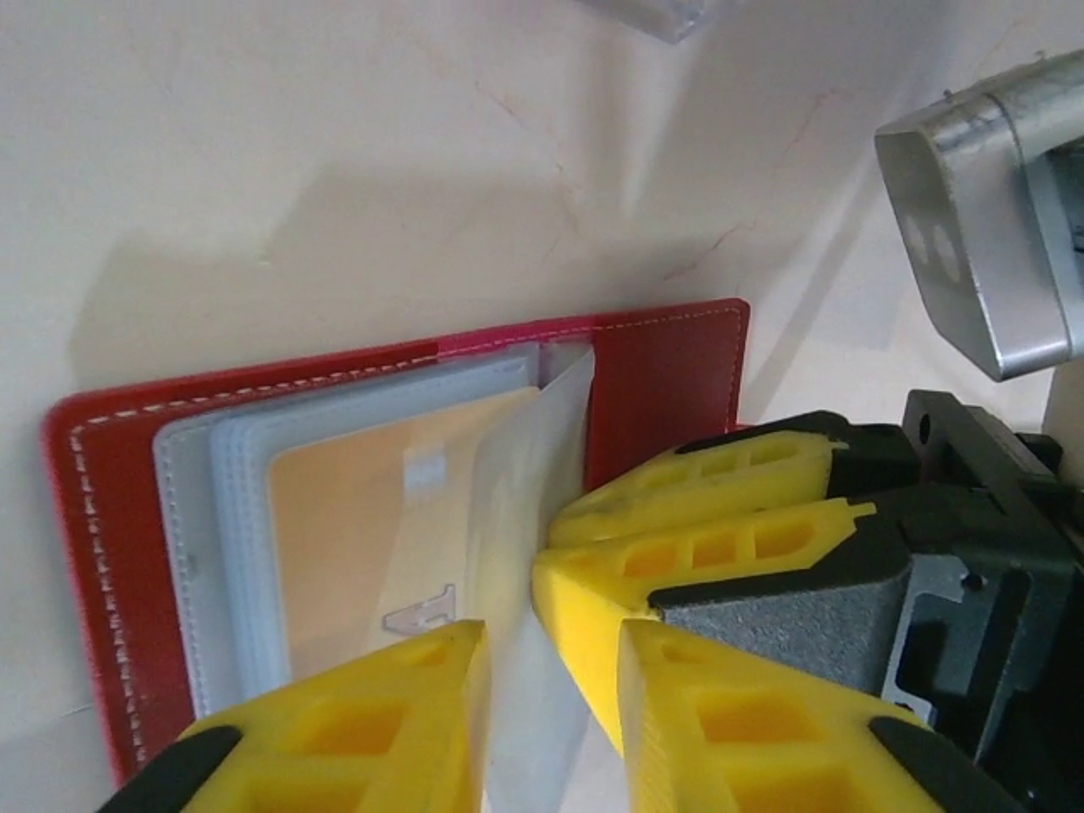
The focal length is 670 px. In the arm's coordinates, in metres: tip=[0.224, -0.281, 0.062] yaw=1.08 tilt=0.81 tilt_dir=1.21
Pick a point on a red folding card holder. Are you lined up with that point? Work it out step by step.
Red folding card holder: pixel (102, 542)
Spot straight below the gripper: (408, 557)
Error right in the image ≈ -0.042 m
Error up in the image ≈ 0.019 m
Image right, in the arm's axes = (cos(yaw), sin(yaw)) = (cos(1.08), sin(1.08)) = (0.471, 0.882)
Image up, in the arm's axes = (-sin(yaw), cos(yaw)) = (-0.882, 0.471)
Move = error right * image right + error up * image up = -0.042 * (0.471, 0.882) + 0.019 * (-0.882, 0.471) = (-0.037, -0.028) m
Goal = tip + move = (0.224, -0.281) + (-0.037, -0.028) = (0.187, -0.309) m
Length of the move = sqrt((-0.037)^2 + (-0.028)^2) = 0.046 m
Lined up (within 0.02 m)? 0.046 >= 0.02, so no
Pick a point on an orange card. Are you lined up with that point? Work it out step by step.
Orange card: pixel (375, 510)
Spot straight below the gripper: (408, 557)
Error right in the image ≈ -0.006 m
Error up in the image ≈ 0.011 m
Image right, in the arm's axes = (cos(yaw), sin(yaw)) = (cos(1.08), sin(1.08)) = (0.471, 0.882)
Image up, in the arm's axes = (-sin(yaw), cos(yaw)) = (-0.882, 0.471)
Move = error right * image right + error up * image up = -0.006 * (0.471, 0.882) + 0.011 * (-0.882, 0.471) = (-0.013, 0.000) m
Goal = tip + move = (0.224, -0.281) + (-0.013, 0.000) = (0.211, -0.281) m
Length of the move = sqrt((-0.013)^2 + 0.000^2) = 0.013 m
Lined up (within 0.02 m)? 0.013 < 0.02, so yes
